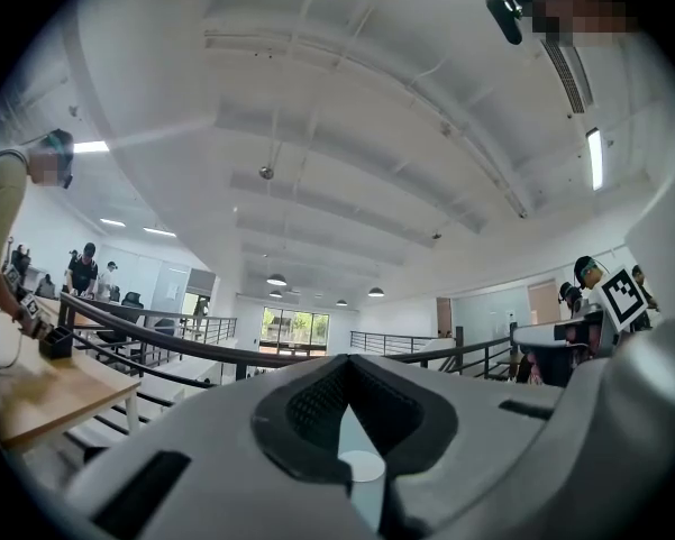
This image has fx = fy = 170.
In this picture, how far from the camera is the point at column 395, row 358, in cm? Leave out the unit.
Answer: 118.8
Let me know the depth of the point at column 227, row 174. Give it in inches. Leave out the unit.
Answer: 113.5
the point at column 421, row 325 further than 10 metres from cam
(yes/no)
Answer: No
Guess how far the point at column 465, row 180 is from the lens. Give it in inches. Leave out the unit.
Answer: 95.3
